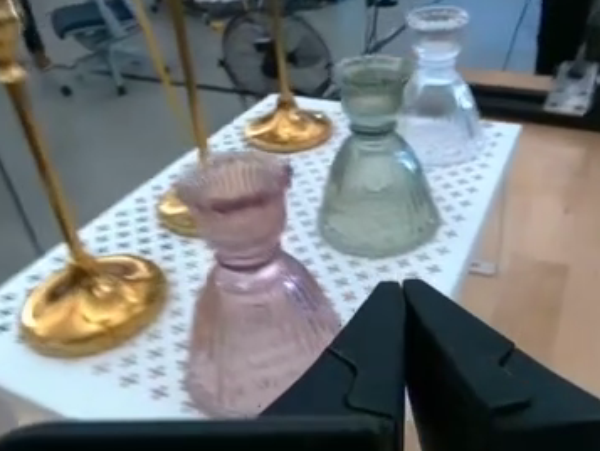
> Can you tell me which is farther away, the spot at [59, 132] or the spot at [575, 234]?
Between the spot at [59, 132] and the spot at [575, 234], the one lying at greater depth is the spot at [59, 132].
> Between the spot at [575, 234] and the spot at [441, 46], what's the distance?
Measured in 3D, the distance from the spot at [575, 234] to the spot at [441, 46] is 27 centimeters.
> Relative to the spot at [441, 46], how far back does the spot at [125, 58] sit?
Behind the spot at [441, 46], at a greater camera distance, sits the spot at [125, 58], by 321 centimeters.
> Estimate how far the spot at [39, 36] lies from the spot at [106, 71] in the physical scene.
The distance separating the spot at [106, 71] and the spot at [39, 36] is roughly 89 centimeters.
